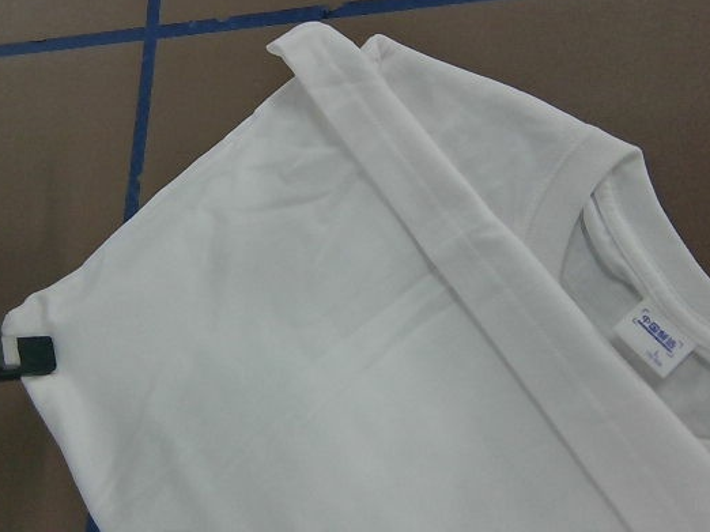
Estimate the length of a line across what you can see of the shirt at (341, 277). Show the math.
Physical size ≈ 36.0 cm
Endpoints: (67, 277), (706, 277)
Size in pixels = 706 - 67 = 639 px
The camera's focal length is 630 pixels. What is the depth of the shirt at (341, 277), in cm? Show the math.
Distance = focal length * physical size / size in pixels = 630 * 36.0 / 639 = 35.5 cm
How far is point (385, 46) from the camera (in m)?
0.369
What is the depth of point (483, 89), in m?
0.348
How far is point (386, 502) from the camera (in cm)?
32.0
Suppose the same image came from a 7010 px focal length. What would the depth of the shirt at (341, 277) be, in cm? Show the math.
Distance = focal length * physical size / size in pixels = 7010 * 36.0 / 639 = 394.9 cm
